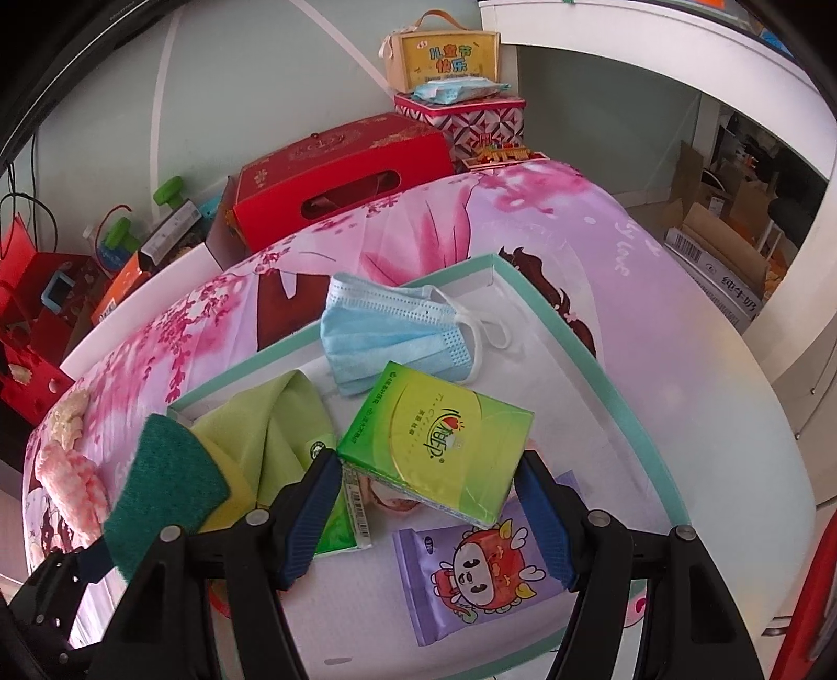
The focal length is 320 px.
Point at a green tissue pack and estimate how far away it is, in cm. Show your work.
Position in the image: (440, 440)
Endpoints: (362, 407), (513, 473)
Size in the image = √((513 - 362)² + (473 - 407)²) = 165 px
Physical size ≈ 5.9 cm
Distance from the camera = focal length · physical size / size in the image = 320 · 5.9 / 165 = 11.4 cm
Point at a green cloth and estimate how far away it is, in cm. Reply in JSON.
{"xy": [266, 424], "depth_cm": 15.7}
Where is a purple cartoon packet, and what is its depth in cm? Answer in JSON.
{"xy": [471, 581], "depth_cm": 12.4}
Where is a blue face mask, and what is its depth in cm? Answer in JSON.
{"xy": [386, 335], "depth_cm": 19.2}
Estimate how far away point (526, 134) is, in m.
0.669
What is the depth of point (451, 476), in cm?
10.2
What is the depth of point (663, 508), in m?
0.128
